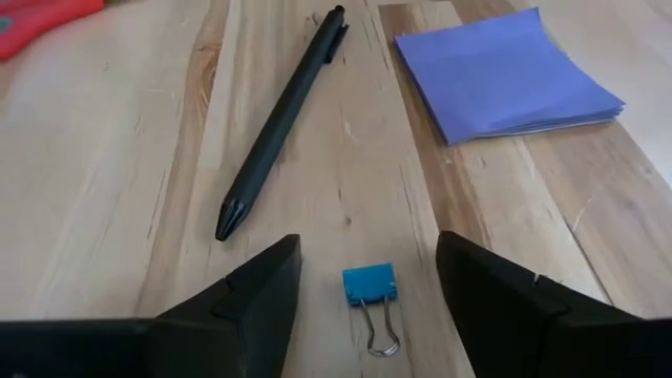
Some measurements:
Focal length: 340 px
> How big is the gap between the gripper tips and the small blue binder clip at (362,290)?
0.9 inches
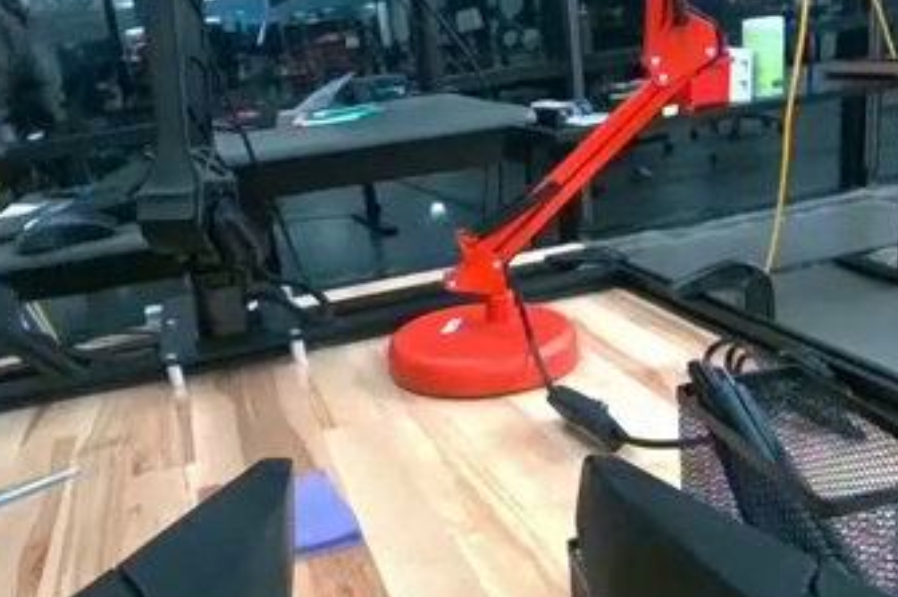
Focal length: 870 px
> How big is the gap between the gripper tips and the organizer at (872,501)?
8.8 inches
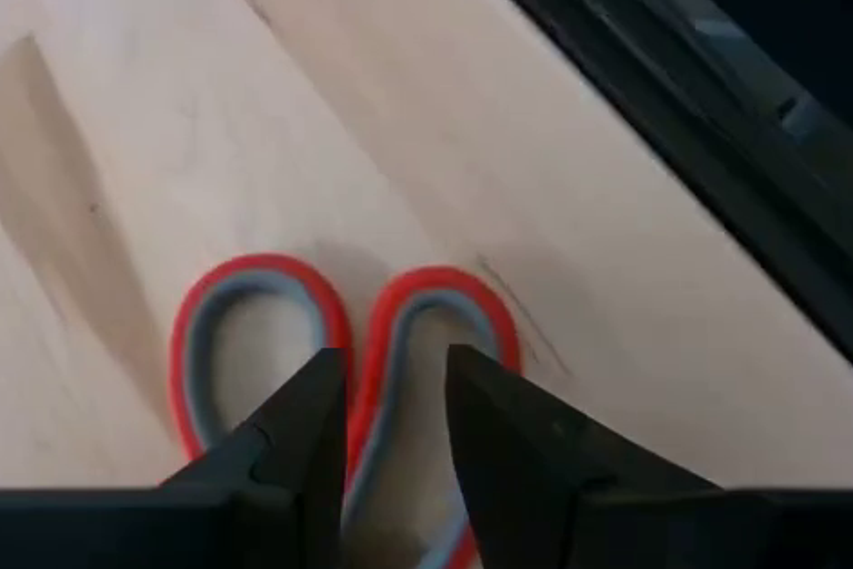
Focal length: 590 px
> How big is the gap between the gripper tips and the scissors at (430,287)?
1.0 inches
